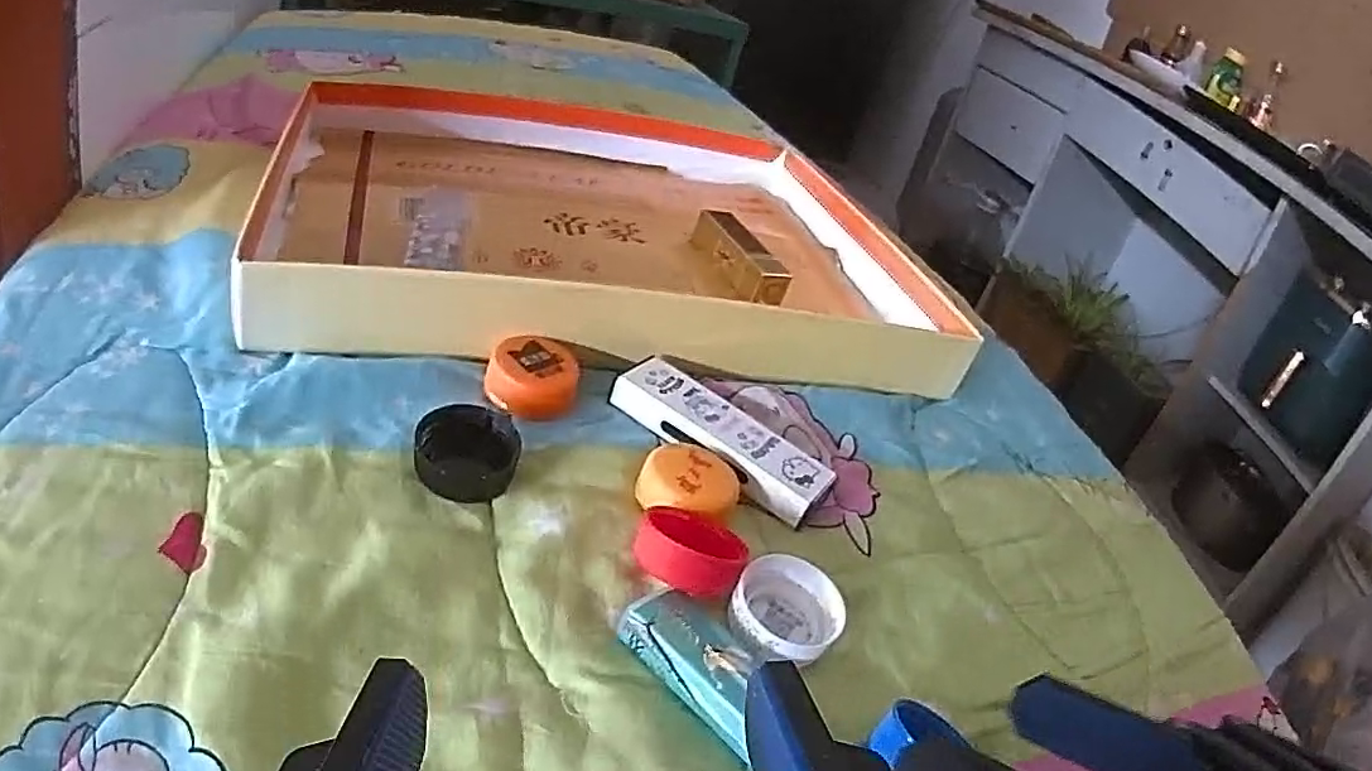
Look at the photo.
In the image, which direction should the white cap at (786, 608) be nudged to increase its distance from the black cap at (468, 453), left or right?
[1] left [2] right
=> [2]
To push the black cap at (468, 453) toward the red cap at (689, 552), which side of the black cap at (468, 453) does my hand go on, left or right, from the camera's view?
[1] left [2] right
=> [1]
